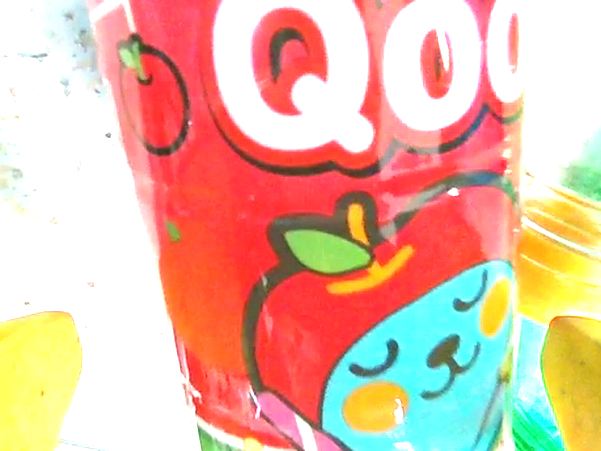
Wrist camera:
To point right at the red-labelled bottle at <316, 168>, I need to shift 0.001m to the right and 0.047m up.
